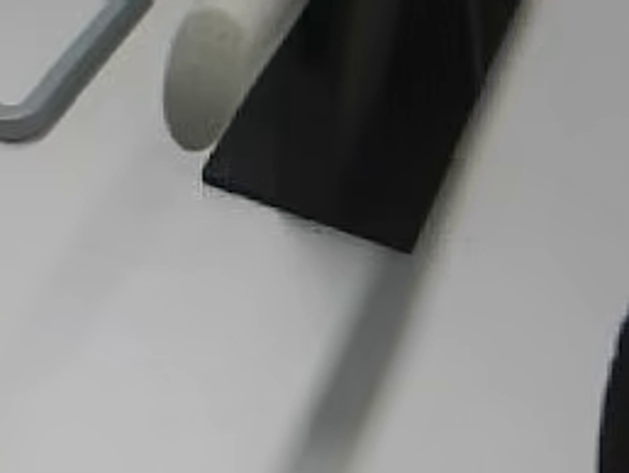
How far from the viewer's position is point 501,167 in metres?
0.42

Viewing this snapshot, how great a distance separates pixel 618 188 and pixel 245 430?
156 mm

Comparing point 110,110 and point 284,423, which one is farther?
point 110,110

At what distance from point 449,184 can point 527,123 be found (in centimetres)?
4.1

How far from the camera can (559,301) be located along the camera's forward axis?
1.277 feet

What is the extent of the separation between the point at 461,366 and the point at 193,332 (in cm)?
8.4

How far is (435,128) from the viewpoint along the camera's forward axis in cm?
42.3

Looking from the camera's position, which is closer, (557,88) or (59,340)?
(59,340)

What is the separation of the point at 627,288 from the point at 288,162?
11.8cm

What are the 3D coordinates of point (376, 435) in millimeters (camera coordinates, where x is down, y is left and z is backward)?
(59, -18, -361)

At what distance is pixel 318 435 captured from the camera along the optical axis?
0.36 metres

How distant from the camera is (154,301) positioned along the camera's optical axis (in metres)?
0.38

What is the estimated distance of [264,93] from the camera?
42.8cm

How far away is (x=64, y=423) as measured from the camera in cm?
35.9

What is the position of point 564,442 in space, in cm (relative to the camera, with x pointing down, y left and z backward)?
(6.1, -7.4, -36.1)

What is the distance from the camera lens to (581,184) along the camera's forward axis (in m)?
0.42

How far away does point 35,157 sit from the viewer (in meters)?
0.41

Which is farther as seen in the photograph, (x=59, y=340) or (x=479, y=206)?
(x=479, y=206)

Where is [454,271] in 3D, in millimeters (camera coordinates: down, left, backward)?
(11, -46, -394)

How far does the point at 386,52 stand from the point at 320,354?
100mm
